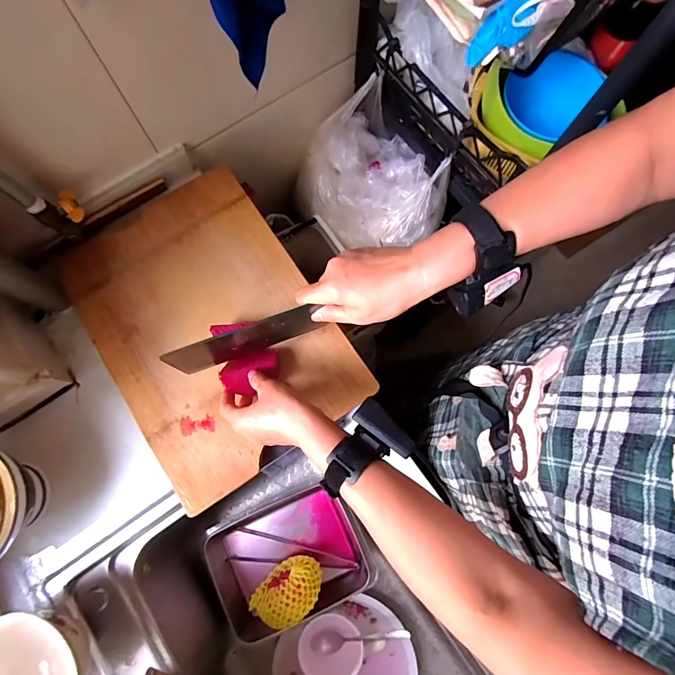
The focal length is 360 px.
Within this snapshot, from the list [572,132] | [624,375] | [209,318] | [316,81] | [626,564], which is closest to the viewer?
[626,564]

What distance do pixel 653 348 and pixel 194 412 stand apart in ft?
1.60

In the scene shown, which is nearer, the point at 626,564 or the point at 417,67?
the point at 626,564

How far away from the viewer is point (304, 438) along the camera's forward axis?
1.194 feet

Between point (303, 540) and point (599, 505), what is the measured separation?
58.1 centimetres

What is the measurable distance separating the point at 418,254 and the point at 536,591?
11.03 inches

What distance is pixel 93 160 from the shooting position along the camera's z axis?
52.6cm

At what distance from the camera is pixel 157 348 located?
51.6 cm

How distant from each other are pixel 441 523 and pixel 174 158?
0.64 meters

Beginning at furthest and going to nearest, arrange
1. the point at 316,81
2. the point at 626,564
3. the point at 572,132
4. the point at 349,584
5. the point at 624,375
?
1. the point at 316,81
2. the point at 349,584
3. the point at 572,132
4. the point at 624,375
5. the point at 626,564

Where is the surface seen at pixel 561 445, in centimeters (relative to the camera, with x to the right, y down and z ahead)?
(14.6, 7.2, 23.4)

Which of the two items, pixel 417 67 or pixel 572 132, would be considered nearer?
pixel 572 132

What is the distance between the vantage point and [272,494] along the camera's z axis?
664mm

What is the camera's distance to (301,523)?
654 mm

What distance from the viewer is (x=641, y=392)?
0.651ft

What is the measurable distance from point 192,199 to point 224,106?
251 millimetres

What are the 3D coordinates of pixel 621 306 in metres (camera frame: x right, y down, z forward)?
(0.173, -0.018, 0.225)

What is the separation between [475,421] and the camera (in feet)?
1.34

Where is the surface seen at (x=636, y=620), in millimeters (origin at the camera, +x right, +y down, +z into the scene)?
(147, 140, 171)

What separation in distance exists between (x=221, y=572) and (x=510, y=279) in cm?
65.9

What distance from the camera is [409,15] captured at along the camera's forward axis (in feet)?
1.80

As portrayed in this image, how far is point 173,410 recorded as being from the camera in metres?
0.49

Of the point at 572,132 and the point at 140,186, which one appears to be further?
the point at 140,186
